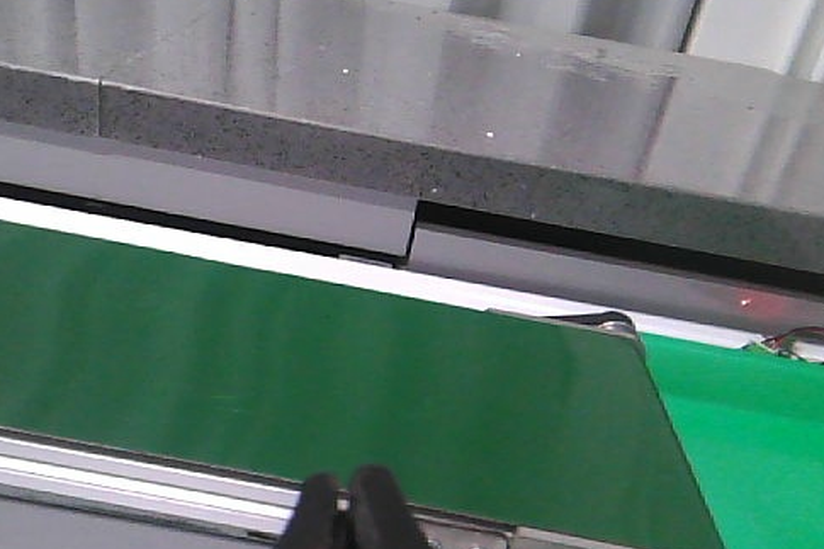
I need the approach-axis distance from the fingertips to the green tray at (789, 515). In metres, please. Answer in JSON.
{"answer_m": 0.263}

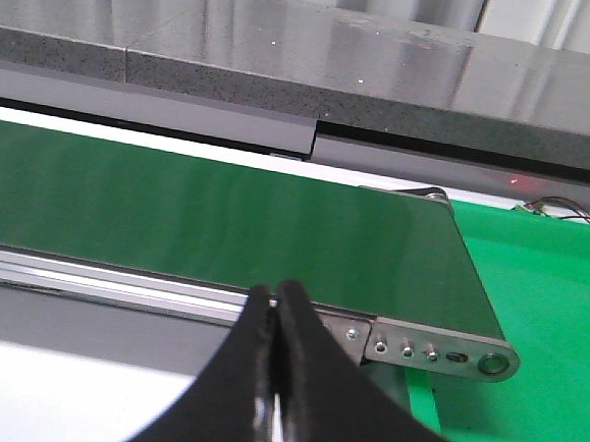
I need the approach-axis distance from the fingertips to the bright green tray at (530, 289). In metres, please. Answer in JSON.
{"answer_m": 0.288}

